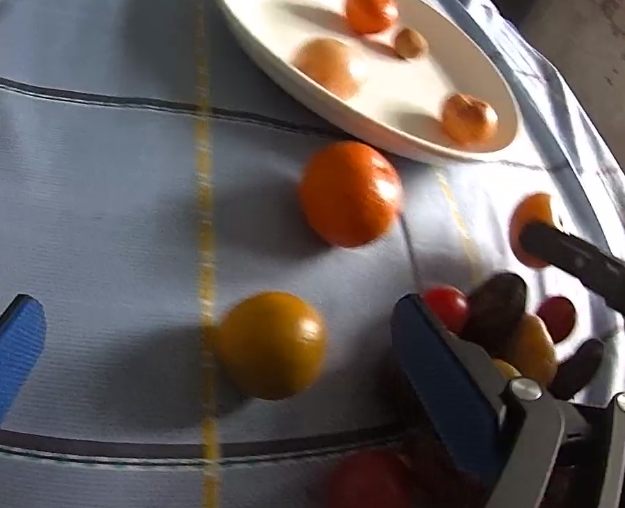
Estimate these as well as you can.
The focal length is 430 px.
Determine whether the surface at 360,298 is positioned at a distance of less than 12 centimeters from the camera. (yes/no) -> No
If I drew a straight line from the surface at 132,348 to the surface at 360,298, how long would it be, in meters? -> 0.103 meters
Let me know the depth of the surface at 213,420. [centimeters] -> 14.4 centimeters
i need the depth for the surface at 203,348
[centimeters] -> 15.6 centimeters
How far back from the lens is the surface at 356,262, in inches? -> 8.2 inches
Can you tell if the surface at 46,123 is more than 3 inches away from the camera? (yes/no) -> Yes
